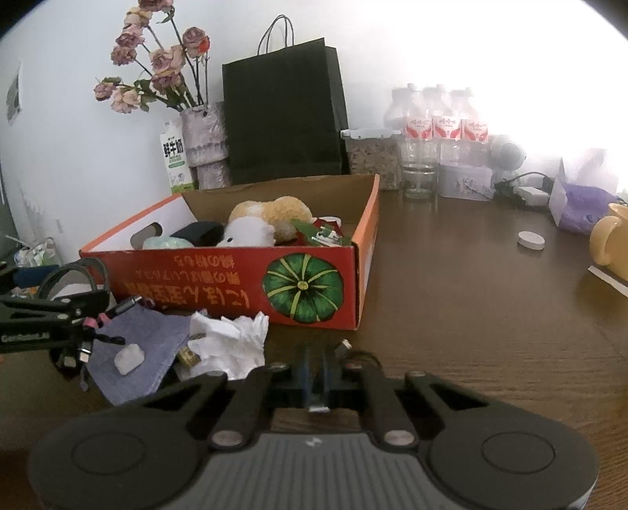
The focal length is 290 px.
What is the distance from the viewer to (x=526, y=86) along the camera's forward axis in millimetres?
402

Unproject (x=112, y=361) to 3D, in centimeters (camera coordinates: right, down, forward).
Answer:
(-17.5, 6.8, 20.2)

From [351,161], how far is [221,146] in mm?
309

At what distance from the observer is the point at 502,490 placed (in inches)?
1.35

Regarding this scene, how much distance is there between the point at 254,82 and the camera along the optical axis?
0.501 meters

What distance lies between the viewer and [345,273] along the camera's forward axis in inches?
7.50

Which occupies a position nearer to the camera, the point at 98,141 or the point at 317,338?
the point at 317,338

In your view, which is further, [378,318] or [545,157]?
[545,157]

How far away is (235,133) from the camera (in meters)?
0.570

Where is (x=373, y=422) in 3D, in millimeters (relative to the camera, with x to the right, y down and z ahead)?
(14, 34, 65)

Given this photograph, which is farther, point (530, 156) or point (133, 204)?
point (133, 204)

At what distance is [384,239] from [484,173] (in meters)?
0.283

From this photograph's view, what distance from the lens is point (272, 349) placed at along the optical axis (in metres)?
0.214

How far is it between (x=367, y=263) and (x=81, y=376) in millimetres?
278

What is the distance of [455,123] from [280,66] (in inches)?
14.64

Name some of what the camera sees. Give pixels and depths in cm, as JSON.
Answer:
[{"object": "brown worktop", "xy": [471, 294], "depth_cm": 24.2}]

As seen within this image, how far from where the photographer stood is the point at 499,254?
296 mm

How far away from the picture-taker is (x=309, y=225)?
29.6cm
